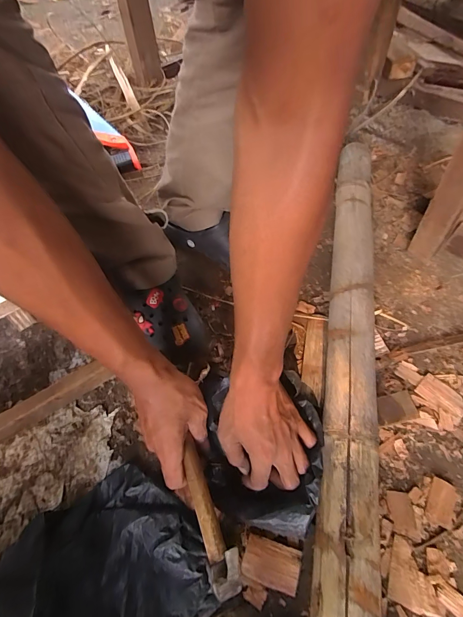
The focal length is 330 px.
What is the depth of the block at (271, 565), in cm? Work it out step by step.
Opposite edges: (242, 554), (299, 575)
True size ≈ 6.6 cm
Size in pixels = √((299 − 242)² + (575 − 554)²) = 61 px
Depth = focal length × true size ÷ size in pixels = 330 × 6.6 ÷ 61 = 35.7 cm
